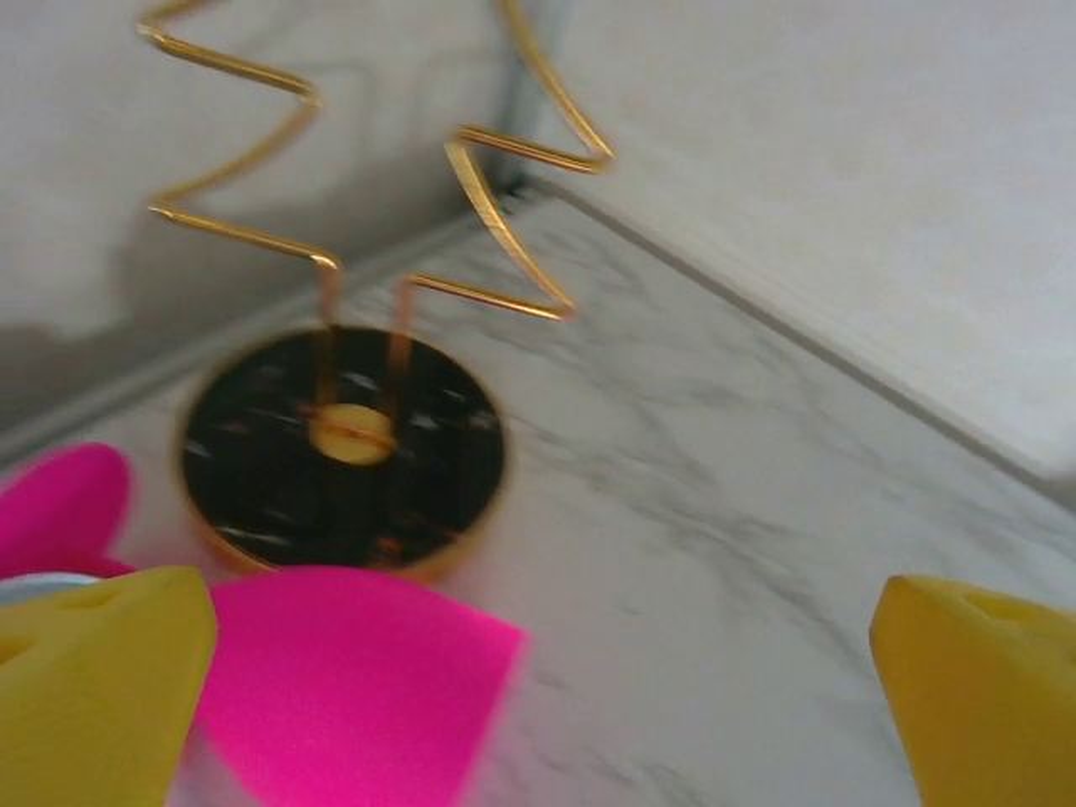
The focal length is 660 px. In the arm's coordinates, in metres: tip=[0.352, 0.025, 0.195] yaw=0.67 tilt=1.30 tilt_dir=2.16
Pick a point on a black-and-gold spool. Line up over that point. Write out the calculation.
Black-and-gold spool: at (343, 446)
Where the gripper would land: below the picture
Gap right in the picture ≈ -0.051 m
Gap up in the picture ≈ 0.149 m
Picture right, in the arm's axes = (cos(yaw), sin(yaw)) = (cos(0.67), sin(0.67)) = (0.784, 0.621)
Picture up, in the arm's axes = (-sin(yaw), cos(yaw)) = (-0.621, 0.784)
Move = gap right × picture right + gap up × picture up = -0.051 × (0.784, 0.621) + 0.149 × (-0.621, 0.784) = (-0.133, 0.085) m
New position = tip + move = (0.352, 0.025) + (-0.133, 0.085) = (0.219, 0.110) m
Length of the move = √((-0.133)² + 0.085²) = 0.158 m
Lined up to begin with (within 0.02 m)? 0.158 ≥ 0.02, so no
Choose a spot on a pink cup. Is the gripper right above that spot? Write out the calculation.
Pink cup: at (337, 673)
Where the gripper would land: below the picture
Gap right in the picture ≈ -0.030 m
Gap up in the picture ≈ 0.031 m
Picture right, in the arm's axes = (cos(yaw), sin(yaw)) = (cos(0.67), sin(0.67)) = (0.784, 0.621)
Picture up, in the arm's axes = (-sin(yaw), cos(yaw)) = (-0.621, 0.784)
Move = gap right × picture right + gap up × picture up = -0.030 × (0.784, 0.621) + 0.031 × (-0.621, 0.784) = (-0.043, 0.006) m
New position = tip + move = (0.352, 0.025) + (-0.043, 0.006) = (0.309, 0.031) m
Length of the move = √((-0.043)² + 0.006²) = 0.043 m
Lined up (within 0.02 m)? 0.043 ≥ 0.02, so no
